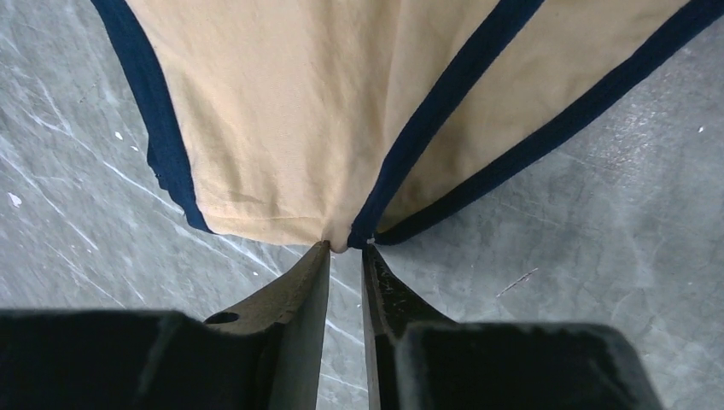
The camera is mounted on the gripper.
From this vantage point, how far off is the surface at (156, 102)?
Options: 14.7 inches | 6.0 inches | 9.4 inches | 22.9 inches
6.0 inches
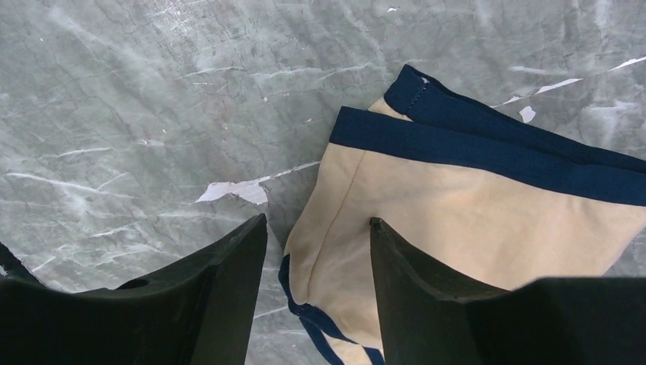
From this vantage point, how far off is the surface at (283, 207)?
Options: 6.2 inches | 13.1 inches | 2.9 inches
6.2 inches
